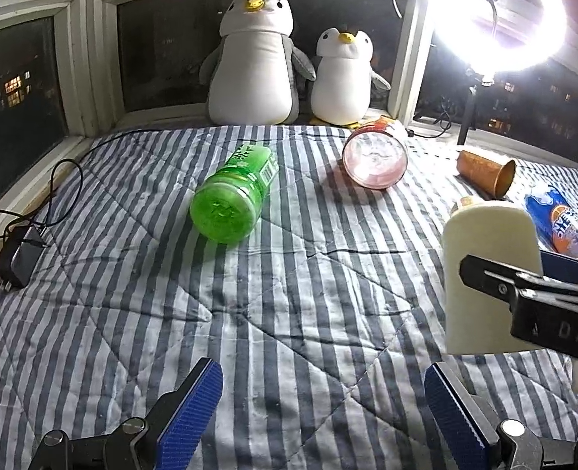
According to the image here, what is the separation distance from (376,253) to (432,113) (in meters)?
0.521

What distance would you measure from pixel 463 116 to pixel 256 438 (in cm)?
69.7

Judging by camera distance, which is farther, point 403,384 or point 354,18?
point 354,18

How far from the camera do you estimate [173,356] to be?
0.688 ft

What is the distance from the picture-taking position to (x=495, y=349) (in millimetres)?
137

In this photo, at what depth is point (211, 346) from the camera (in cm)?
21.8

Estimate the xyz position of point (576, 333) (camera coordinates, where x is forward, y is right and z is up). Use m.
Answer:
(0.076, 0.111, -0.034)

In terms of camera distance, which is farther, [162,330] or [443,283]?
[443,283]

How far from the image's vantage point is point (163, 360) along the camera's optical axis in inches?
8.12

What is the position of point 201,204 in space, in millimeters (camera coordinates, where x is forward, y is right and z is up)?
(285, -83, 30)

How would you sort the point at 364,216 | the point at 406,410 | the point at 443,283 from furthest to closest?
the point at 364,216
the point at 443,283
the point at 406,410

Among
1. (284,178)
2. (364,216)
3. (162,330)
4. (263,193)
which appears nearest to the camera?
(162,330)

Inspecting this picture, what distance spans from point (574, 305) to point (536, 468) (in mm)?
76

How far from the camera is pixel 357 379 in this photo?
0.199 m

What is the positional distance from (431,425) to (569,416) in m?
0.148

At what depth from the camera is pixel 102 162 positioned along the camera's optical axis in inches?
18.34

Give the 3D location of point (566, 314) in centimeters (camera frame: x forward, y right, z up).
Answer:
(8.1, 10.7, -2.7)

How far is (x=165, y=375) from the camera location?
0.647 feet

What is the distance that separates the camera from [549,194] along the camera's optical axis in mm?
339

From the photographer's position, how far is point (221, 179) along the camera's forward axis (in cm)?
28.2

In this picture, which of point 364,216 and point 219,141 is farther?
point 219,141

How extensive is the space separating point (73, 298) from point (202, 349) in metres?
0.154

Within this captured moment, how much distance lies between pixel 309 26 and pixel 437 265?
0.566 meters
